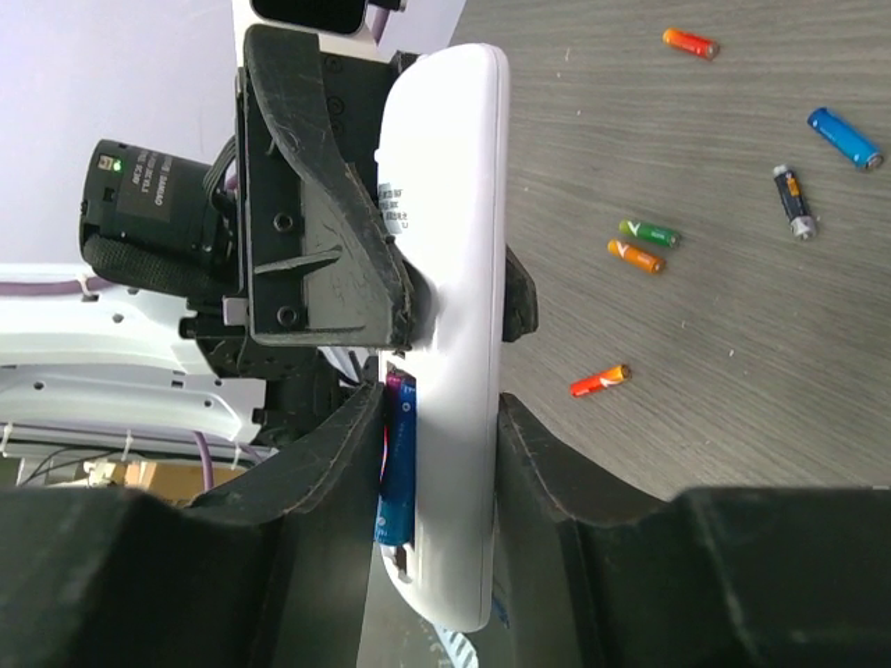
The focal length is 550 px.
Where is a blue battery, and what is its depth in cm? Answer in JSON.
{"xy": [394, 528], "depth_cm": 13.2}
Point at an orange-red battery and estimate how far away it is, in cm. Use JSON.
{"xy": [703, 48], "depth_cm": 33.4}
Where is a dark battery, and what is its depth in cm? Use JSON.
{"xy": [799, 216], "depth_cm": 26.6}
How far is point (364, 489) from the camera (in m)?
0.116
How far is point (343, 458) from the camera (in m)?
0.095
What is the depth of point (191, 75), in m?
0.595
